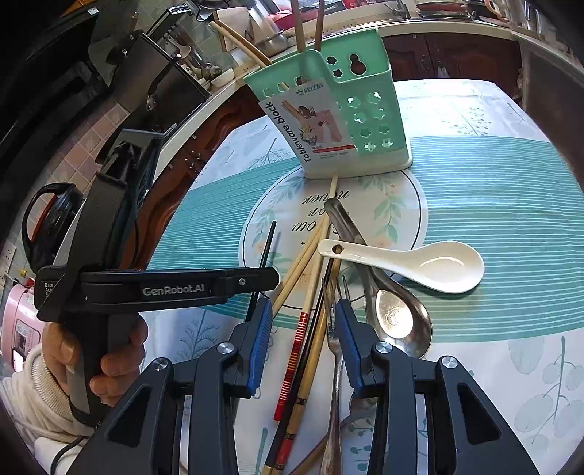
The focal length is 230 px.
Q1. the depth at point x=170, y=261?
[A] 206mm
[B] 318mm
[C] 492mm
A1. B

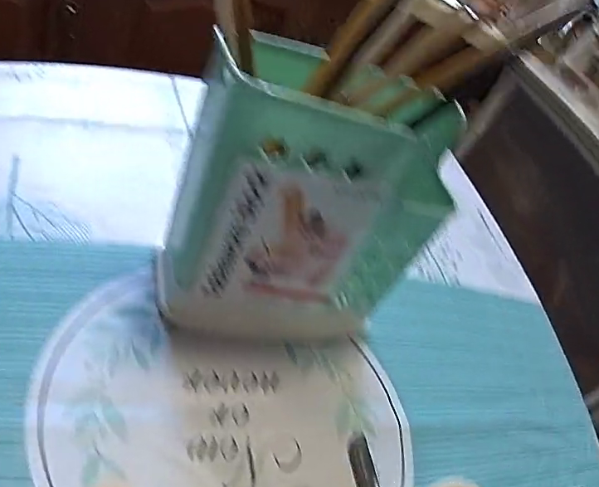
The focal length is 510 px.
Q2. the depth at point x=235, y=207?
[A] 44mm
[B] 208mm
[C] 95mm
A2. B

